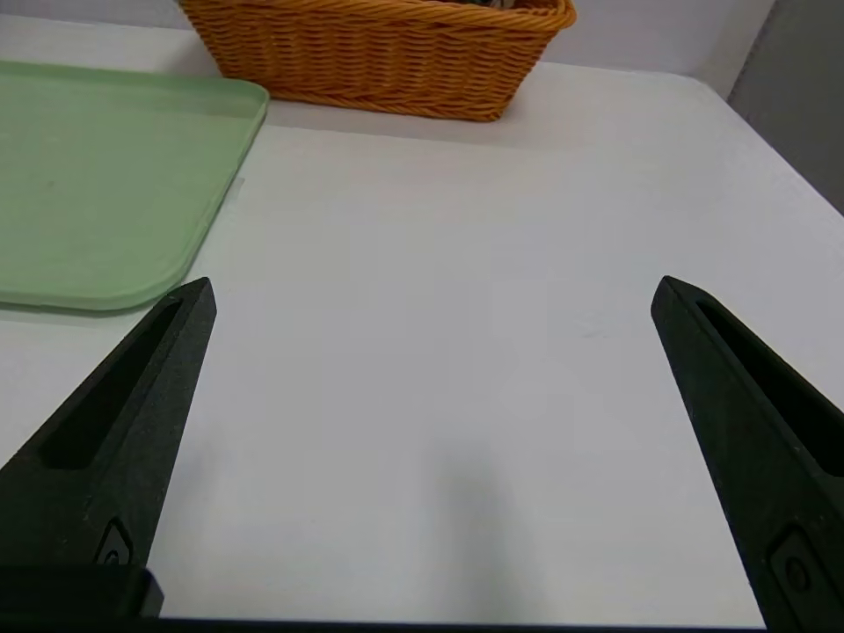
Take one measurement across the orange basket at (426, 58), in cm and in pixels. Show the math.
Actual size: about 23.8 cm
Edge pixels: (215, 60), (536, 60)
Size in the image = 536 - 215 = 321 px
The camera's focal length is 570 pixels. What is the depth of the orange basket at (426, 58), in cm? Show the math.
Distance = focal length * actual size / size in the image = 570 * 23.8 / 321 = 42.3 cm
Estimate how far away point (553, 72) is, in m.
0.547
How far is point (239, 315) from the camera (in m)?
0.264
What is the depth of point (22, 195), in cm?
31.9
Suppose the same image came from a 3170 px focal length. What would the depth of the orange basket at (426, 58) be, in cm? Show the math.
Distance = focal length * actual size / size in the image = 3170 * 23.8 / 321 = 235.0 cm
